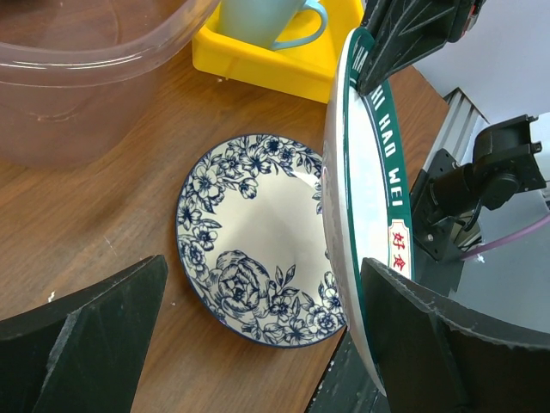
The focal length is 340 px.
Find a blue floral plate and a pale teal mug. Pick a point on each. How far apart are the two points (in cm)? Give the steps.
Blue floral plate: at (253, 237), depth ~ 32.8 cm
Pale teal mug: at (259, 17), depth ~ 35.4 cm
Offset across the image ~ 23.1 cm
Depth offset = 35.4 - 32.8 = 2.6 cm
Distance = sqrt(offset across the image**2 + depth offset**2) = sqrt(23.1**2 + 2.6**2) = 23.2 cm
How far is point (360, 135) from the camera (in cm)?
22.9
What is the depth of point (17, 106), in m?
0.275
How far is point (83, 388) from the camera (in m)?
0.085
